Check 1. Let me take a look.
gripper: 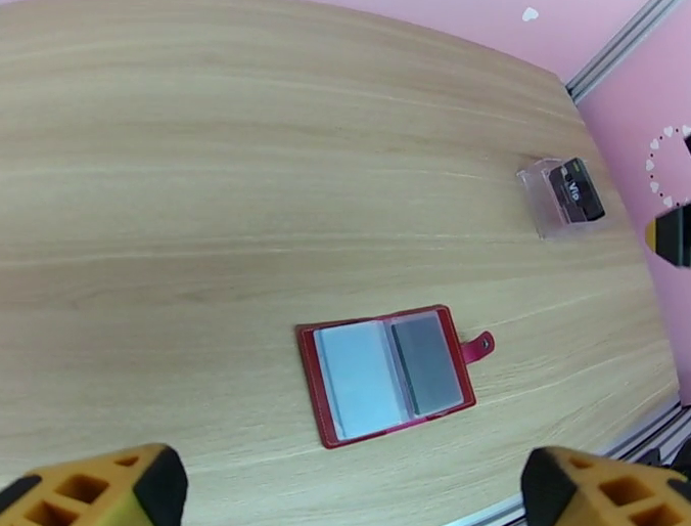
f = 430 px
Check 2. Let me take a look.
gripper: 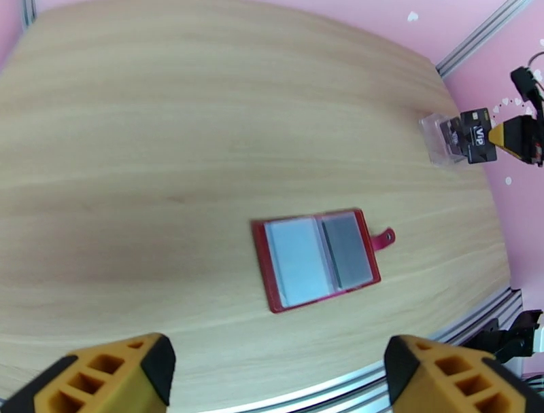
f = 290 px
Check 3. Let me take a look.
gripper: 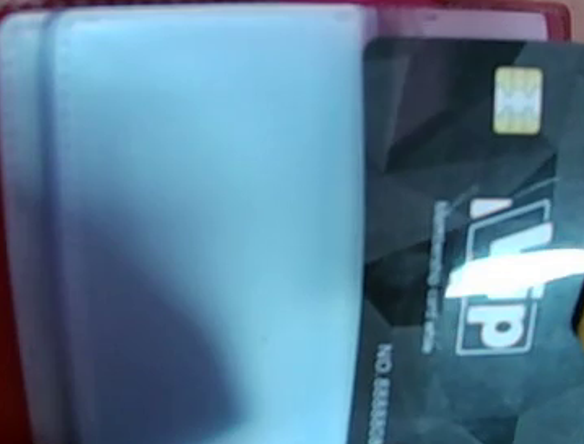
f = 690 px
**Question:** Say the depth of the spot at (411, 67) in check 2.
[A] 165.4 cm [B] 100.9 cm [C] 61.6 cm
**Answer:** C

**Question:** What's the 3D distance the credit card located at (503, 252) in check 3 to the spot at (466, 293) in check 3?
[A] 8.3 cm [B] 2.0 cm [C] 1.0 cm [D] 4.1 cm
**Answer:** C

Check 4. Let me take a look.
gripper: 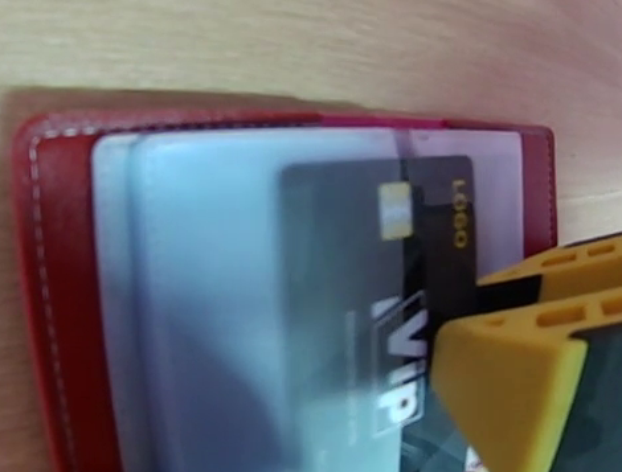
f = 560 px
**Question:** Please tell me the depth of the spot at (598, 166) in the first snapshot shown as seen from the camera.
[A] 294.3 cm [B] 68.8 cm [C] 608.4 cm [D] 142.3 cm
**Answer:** B

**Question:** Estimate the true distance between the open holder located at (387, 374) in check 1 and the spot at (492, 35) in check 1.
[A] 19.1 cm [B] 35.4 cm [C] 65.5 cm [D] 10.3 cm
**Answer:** C

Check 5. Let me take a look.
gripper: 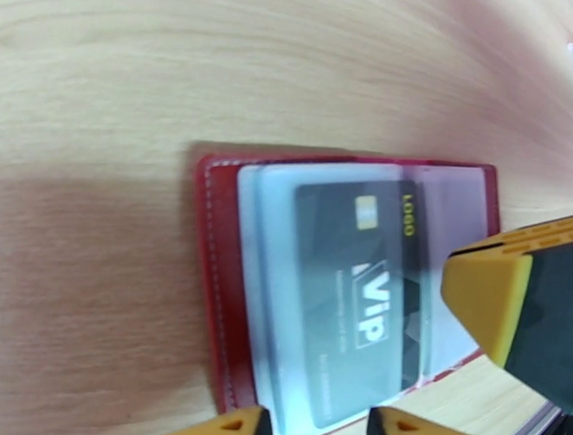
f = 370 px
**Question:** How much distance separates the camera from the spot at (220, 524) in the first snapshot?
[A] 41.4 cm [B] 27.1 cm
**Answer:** B

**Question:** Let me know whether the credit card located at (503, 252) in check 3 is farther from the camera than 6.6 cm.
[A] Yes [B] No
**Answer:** A

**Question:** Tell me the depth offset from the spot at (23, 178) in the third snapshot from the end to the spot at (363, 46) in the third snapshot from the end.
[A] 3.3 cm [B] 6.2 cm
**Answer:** A

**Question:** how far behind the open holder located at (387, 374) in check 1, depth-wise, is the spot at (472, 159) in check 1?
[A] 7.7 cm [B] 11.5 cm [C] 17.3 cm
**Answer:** C

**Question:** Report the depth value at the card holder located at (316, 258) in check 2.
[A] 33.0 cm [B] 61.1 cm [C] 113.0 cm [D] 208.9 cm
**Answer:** A

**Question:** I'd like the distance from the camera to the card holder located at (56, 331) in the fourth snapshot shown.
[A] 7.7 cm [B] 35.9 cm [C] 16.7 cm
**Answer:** A

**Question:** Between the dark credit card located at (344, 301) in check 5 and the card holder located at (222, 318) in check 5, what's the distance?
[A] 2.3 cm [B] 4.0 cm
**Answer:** B

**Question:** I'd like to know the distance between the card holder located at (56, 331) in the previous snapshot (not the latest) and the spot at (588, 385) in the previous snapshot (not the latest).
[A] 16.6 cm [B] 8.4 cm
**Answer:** B

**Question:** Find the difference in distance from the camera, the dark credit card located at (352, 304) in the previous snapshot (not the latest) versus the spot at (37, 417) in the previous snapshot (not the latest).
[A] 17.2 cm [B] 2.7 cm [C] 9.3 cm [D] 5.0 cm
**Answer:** B

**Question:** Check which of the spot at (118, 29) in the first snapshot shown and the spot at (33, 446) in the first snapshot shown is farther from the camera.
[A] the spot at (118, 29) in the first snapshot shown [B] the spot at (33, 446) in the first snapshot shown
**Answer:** A

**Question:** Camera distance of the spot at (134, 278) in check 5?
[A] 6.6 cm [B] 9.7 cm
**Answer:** B

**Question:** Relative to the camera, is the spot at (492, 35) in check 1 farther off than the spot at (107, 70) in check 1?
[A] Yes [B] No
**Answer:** A

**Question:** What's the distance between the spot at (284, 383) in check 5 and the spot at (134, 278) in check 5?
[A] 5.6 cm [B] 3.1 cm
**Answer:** A

